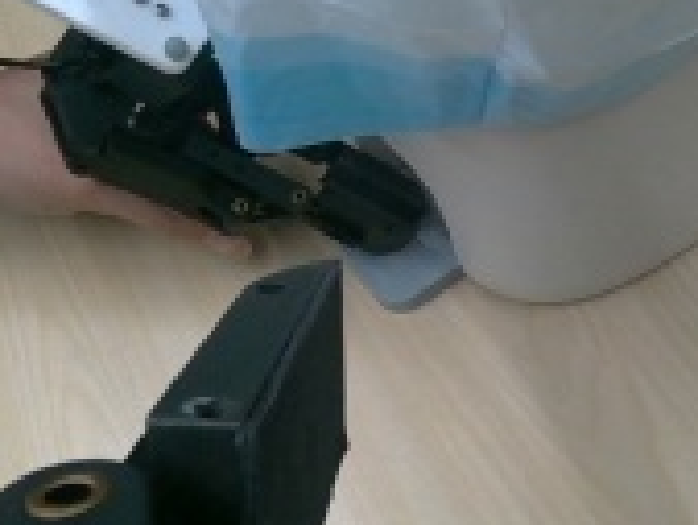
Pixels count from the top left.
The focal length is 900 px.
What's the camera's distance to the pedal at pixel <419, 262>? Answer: Approx. 361 mm.
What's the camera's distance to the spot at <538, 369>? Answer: Approx. 335 mm.
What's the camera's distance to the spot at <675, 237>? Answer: Approx. 330 mm.
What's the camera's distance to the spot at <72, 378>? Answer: Approx. 382 mm.
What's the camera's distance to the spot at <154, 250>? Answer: Approx. 407 mm.
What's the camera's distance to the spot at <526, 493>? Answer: Approx. 313 mm.
